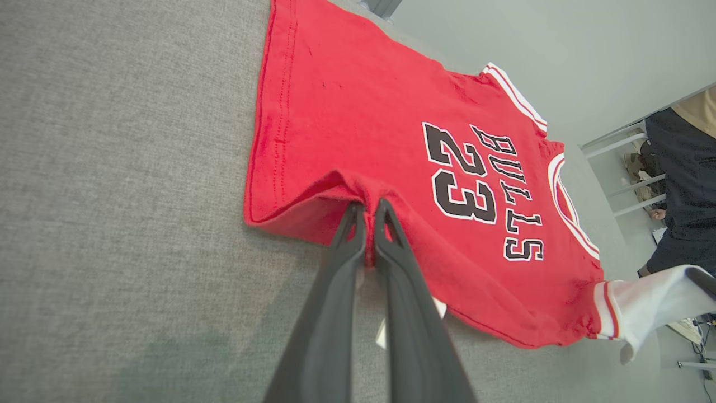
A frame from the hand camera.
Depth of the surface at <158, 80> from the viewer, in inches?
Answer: about 5.8 in
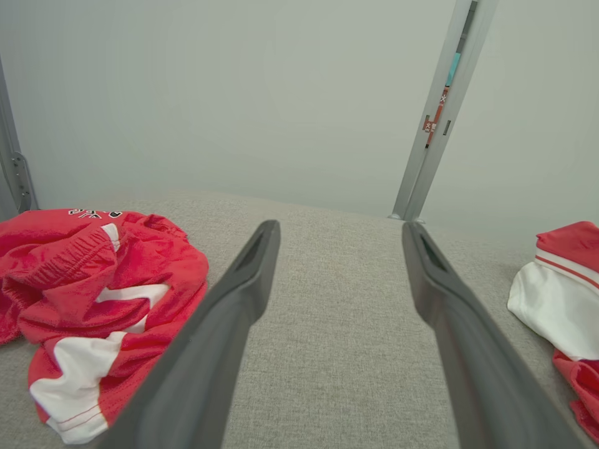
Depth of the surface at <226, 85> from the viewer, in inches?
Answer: about 26.4 in
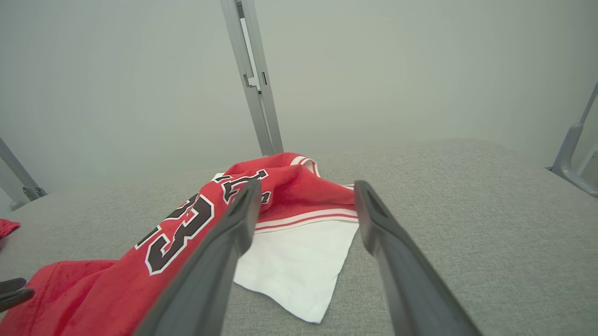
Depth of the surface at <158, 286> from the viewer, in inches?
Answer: about 7.9 in
